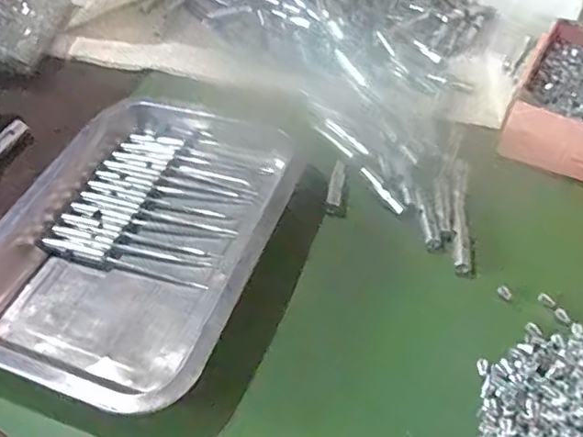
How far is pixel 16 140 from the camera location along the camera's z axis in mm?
515

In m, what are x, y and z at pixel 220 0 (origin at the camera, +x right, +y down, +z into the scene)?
(-0.077, -0.237, 0.629)

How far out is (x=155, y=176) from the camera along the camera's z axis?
1.537 feet

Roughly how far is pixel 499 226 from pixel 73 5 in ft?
1.76

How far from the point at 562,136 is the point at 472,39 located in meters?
0.18

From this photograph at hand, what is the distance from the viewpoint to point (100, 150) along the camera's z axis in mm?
481

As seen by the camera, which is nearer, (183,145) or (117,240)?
(117,240)

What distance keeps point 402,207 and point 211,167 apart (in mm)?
158

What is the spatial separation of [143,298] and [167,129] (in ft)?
0.55

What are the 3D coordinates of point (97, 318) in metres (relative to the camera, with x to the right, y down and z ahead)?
(-0.132, 0.068, 0.389)

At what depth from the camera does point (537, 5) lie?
59.9 cm

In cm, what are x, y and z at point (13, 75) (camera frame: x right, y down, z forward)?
(-27.9, -14.3, 56.6)

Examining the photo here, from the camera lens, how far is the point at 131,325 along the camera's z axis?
38.6cm

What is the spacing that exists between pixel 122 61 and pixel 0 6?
174mm

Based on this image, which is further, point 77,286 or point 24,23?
point 24,23

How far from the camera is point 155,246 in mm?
429

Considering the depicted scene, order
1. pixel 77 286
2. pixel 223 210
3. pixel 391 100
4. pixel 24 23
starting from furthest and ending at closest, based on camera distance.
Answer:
1. pixel 24 23
2. pixel 391 100
3. pixel 223 210
4. pixel 77 286

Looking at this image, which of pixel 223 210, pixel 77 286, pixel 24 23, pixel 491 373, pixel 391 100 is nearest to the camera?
pixel 491 373

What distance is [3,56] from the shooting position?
0.57 m

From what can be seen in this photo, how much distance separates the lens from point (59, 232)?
428 mm

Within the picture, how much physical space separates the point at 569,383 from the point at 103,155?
38.0 cm

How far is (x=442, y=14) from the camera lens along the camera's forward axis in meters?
0.59

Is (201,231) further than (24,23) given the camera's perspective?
No
